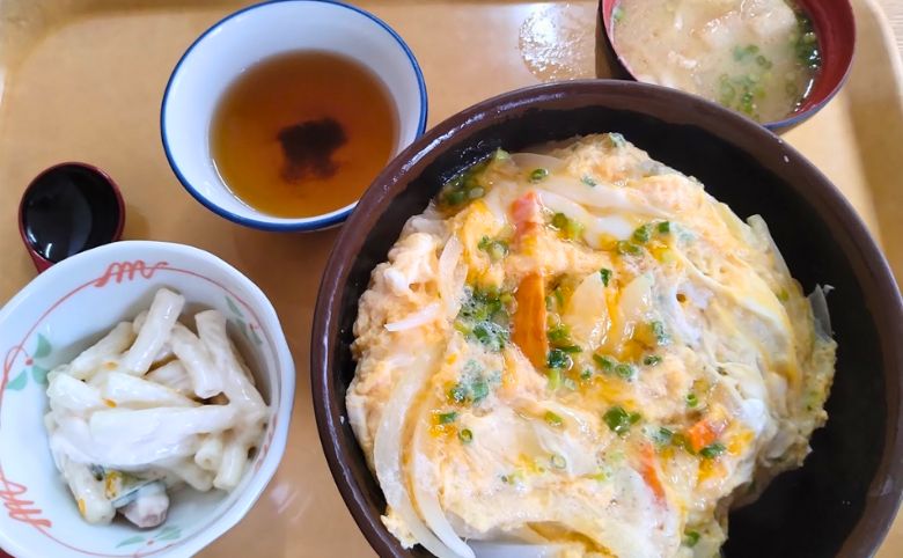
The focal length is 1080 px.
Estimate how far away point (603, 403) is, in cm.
28.3
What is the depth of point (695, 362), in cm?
28.7
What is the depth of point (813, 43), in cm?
37.6
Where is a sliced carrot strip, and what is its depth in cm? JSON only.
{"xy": [531, 320], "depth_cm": 28.9}
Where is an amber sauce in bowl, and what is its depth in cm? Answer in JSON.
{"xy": [302, 132], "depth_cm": 39.9}
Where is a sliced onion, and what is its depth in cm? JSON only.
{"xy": [599, 196], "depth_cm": 30.4}
